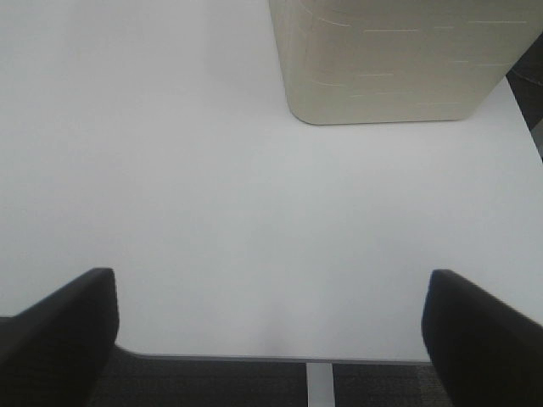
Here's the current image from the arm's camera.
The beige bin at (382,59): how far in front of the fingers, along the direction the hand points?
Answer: Estimated 28.7 cm.
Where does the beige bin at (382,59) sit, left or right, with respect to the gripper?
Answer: Right!
